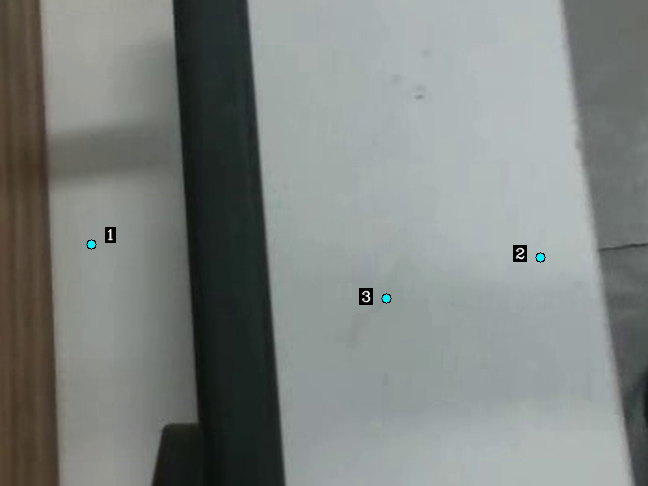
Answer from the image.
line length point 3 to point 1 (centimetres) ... 7.7
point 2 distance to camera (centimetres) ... 27.8
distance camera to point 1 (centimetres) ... 28.7
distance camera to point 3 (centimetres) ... 27.8
